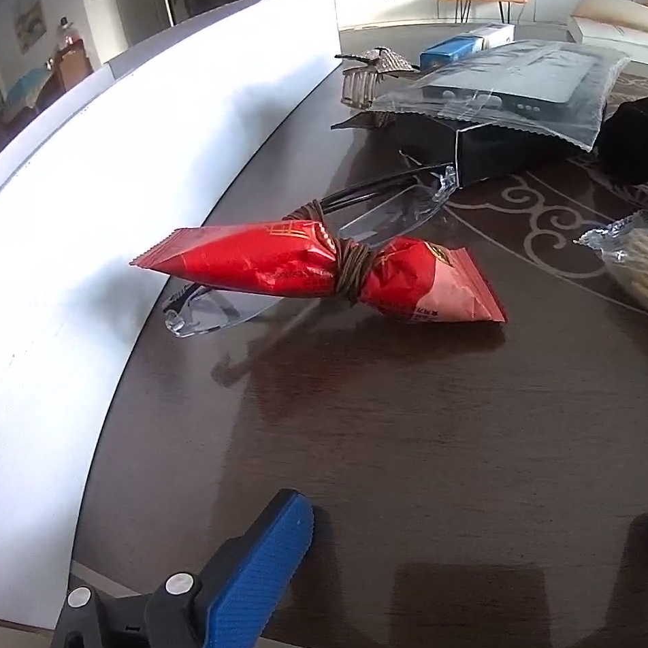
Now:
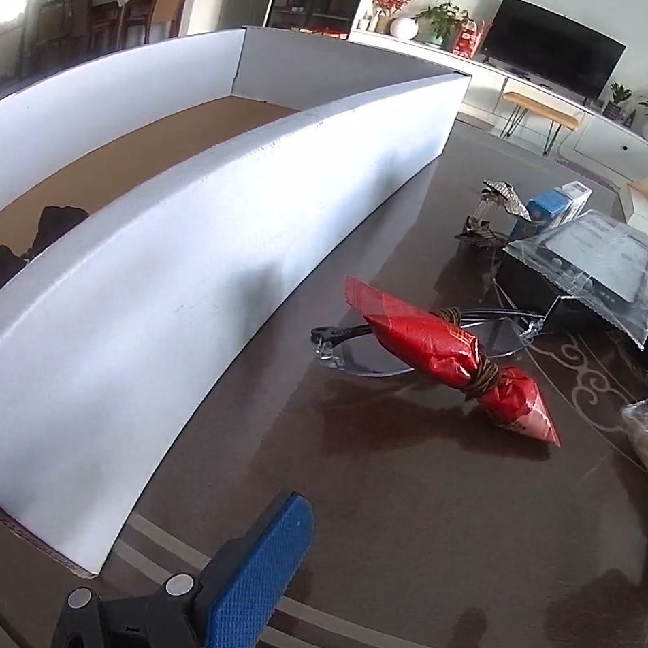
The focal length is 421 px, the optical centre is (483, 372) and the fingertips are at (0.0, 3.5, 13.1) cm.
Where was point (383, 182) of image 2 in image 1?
[256, 115]
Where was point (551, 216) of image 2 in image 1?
[451, 59]
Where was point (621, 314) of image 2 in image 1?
[555, 121]
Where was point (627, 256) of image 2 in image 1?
[560, 64]
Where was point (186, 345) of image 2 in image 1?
[46, 385]
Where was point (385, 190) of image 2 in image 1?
[267, 123]
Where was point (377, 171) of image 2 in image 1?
[238, 108]
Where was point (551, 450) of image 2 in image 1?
[504, 330]
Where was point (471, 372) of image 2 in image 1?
[330, 268]
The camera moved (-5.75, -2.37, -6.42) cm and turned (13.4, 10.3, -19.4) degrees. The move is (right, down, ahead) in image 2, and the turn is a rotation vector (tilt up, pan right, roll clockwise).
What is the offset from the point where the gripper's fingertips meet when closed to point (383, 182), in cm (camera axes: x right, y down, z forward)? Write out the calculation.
Match in image 1: (256, 115)
Lens distortion: too large to triangulate
Estimated depth ≈ 28.7 cm
Right of the camera ≈ -7.5 cm
Down from the camera ≈ -14.3 cm
From the fingertips = (right, down, depth) - fingertips = (-7.5, -14.3, 28.7) - (0.0, 3.5, 13.1) = (-7.5, -17.8, 15.6) cm
Would the fingertips close on that exact spot? no
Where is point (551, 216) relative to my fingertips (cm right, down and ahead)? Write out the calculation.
Match in image 1: (451, 59)
Lens distortion: too large to triangulate
Estimated depth ≈ 32.4 cm
Right of the camera ≈ 5.6 cm
Down from the camera ≈ -12.8 cm
From the fingertips = (right, down, depth) - fingertips = (5.6, -12.8, 32.4) - (0.0, 3.5, 13.1) = (5.6, -16.3, 19.3) cm
Would the fingertips close on that exact spot? no
